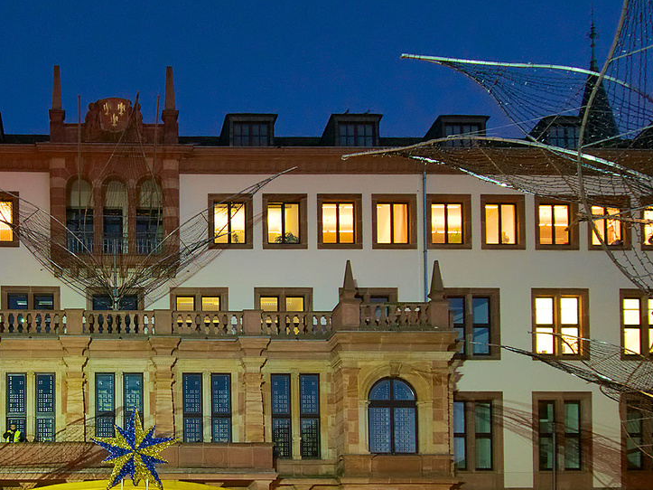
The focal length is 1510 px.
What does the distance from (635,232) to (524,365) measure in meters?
5.63

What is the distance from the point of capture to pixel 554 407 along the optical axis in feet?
161

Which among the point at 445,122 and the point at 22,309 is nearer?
the point at 22,309

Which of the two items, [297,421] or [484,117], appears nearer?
[297,421]

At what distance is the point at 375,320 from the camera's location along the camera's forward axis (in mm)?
45091

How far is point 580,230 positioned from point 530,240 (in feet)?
5.59

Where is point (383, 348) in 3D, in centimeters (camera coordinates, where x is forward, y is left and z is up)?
(4482, -165, -304)

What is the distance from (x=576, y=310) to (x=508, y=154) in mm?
6490

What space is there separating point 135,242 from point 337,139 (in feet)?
27.6

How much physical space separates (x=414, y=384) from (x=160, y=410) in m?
7.52

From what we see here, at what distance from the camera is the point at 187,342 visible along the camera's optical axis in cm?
4459

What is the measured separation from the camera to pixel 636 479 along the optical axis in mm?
49161

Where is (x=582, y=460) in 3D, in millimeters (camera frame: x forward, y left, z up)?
(49117, -8074, -6854)

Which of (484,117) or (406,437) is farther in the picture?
(484,117)

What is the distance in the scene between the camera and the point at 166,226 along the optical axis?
158 ft

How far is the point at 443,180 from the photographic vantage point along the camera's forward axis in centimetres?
4978

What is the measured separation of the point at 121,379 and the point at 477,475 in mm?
11912

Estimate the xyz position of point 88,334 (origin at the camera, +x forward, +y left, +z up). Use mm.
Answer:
(44099, 6974, -2619)

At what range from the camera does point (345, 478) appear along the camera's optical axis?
44.0m

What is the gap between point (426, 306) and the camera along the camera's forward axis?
4526 centimetres

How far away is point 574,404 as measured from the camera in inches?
1953
